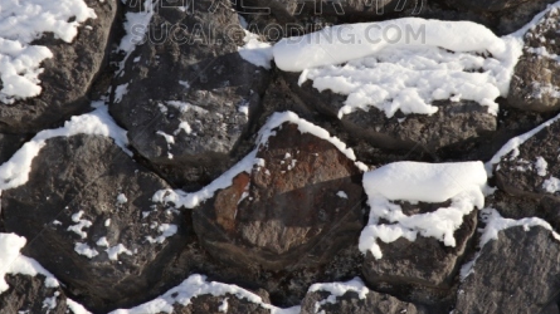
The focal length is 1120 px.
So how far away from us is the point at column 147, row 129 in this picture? 1.90 metres
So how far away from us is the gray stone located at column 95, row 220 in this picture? 1.89 metres
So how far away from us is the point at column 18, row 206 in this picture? 1.90 metres
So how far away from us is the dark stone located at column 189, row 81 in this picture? 1.91 metres
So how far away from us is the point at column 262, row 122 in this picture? 1.94 metres
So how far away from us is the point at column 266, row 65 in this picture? 1.92 metres
